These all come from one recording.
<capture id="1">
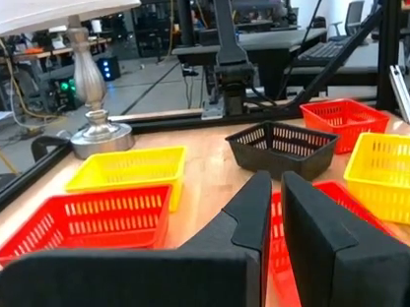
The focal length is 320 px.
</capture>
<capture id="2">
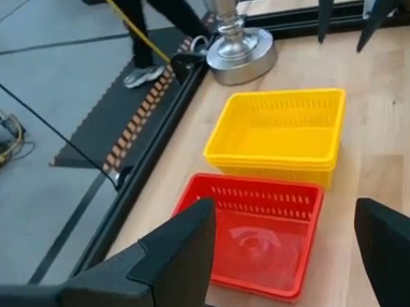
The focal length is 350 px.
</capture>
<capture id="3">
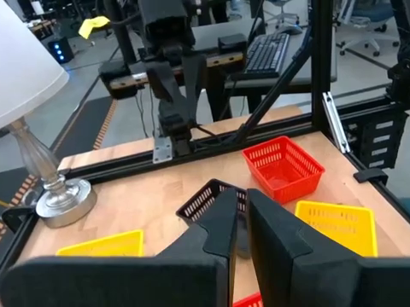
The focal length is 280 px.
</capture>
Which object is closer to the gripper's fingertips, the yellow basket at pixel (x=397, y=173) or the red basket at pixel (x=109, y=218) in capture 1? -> red basket
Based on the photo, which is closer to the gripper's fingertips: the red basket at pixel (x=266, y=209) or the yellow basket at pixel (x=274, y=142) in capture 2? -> red basket
